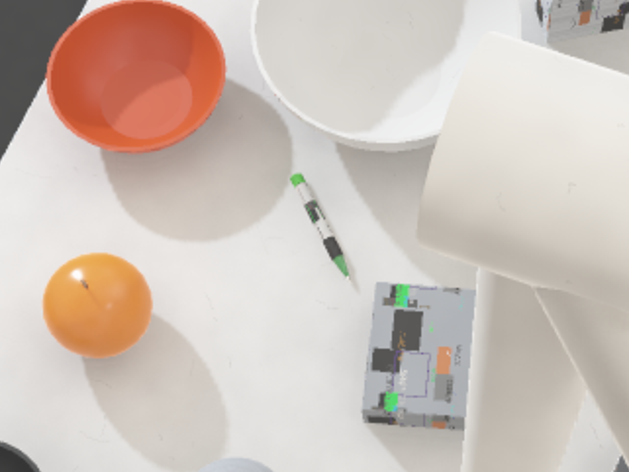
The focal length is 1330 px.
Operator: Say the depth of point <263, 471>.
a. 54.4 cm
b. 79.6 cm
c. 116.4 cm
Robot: b
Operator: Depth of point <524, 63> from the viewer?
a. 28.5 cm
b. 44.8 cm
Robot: a
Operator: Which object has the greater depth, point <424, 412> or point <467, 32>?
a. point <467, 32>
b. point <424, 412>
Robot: a
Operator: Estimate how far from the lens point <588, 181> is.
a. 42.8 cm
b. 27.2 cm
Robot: b
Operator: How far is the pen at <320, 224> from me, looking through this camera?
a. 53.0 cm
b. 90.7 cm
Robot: b
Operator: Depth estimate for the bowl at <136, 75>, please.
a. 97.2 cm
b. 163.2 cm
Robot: a
